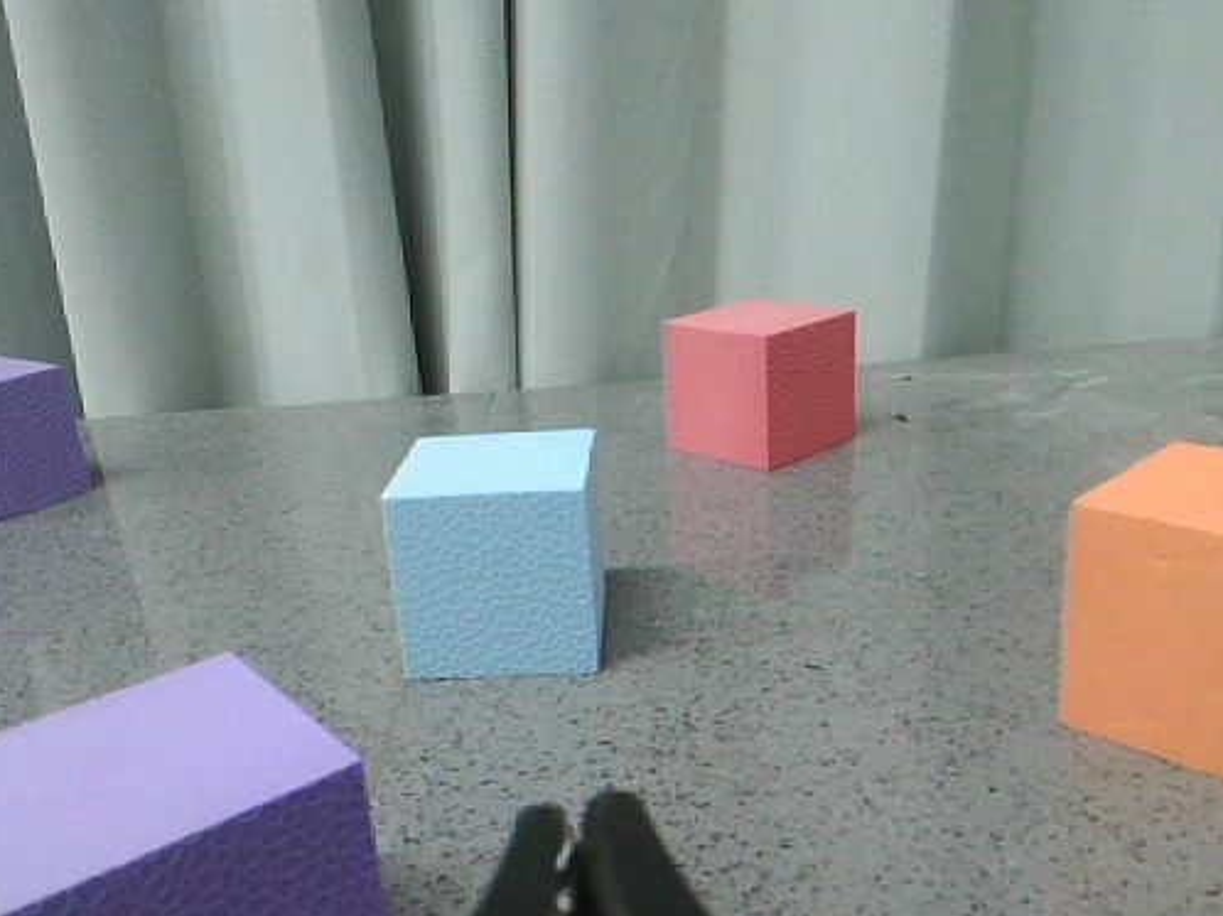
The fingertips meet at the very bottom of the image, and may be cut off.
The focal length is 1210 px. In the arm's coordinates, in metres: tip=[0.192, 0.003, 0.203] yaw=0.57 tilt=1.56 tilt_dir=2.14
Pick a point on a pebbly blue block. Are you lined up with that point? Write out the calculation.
Pebbly blue block: pixel (492, 539)
Spot straight below the gripper: below the image
Error right in the image ≈ -0.031 m
Error up in the image ≈ 0.234 m
Image right, in the arm's axes = (cos(yaw), sin(yaw)) = (cos(0.57), sin(0.57)) = (0.842, 0.540)
Image up, in the arm's axes = (-sin(yaw), cos(yaw)) = (-0.540, 0.842)
Move = error right · image right + error up · image up = -0.031 · (0.842, 0.540) + 0.234 · (-0.540, 0.842) = (-0.152, 0.180) m
New position = tip + move = (0.192, 0.003) + (-0.152, 0.180) = (0.040, 0.183) m
Length of the move = √((-0.152)² + 0.180²) = 0.236 m
Lined up (within 0.02 m)? 0.236 ≥ 0.02, so no
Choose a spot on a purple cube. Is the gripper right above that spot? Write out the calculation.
Purple cube: pixel (160, 841)
Spot straight below the gripper: below the image
Error right in the image ≈ -0.073 m
Error up in the image ≈ 0.069 m
Image right, in the arm's axes = (cos(yaw), sin(yaw)) = (cos(0.57), sin(0.57)) = (0.842, 0.540)
Image up, in the arm's axes = (-sin(yaw), cos(yaw)) = (-0.540, 0.842)
Move = error right · image right + error up · image up = -0.073 · (0.842, 0.540) + 0.069 · (-0.540, 0.842) = (-0.099, 0.019) m
New position = tip + move = (0.192, 0.003) + (-0.099, 0.019) = (0.093, 0.022) m
Length of the move = √((-0.099)² + 0.019²) = 0.101 m
Lined up (within 0.02 m)? 0.101 ≥ 0.02, so no
